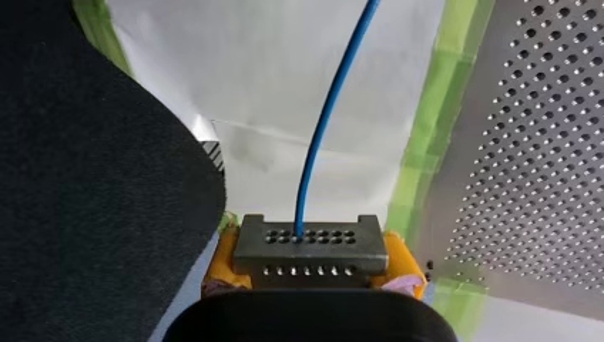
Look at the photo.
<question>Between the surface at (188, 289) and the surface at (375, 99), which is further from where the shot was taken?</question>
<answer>surface at (188, 289)</answer>
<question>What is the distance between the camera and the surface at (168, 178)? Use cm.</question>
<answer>57.8</answer>
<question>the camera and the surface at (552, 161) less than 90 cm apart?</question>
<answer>Yes.</answer>
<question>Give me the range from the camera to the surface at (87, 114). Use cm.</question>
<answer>50.3</answer>
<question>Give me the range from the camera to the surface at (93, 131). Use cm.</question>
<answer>50.6</answer>
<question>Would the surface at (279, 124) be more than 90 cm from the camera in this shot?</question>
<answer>No.</answer>
